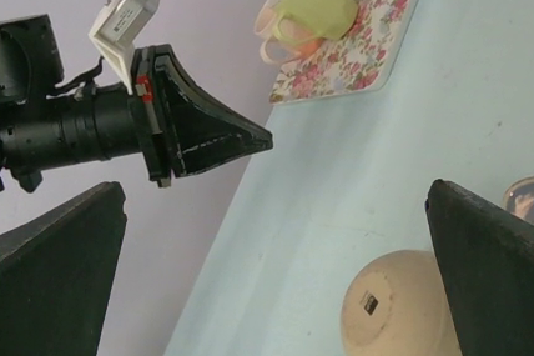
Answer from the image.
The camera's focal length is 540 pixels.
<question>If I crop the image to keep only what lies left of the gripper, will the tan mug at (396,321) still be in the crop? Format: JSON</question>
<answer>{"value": "no"}</answer>
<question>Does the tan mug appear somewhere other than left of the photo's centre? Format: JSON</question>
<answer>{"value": "yes"}</answer>
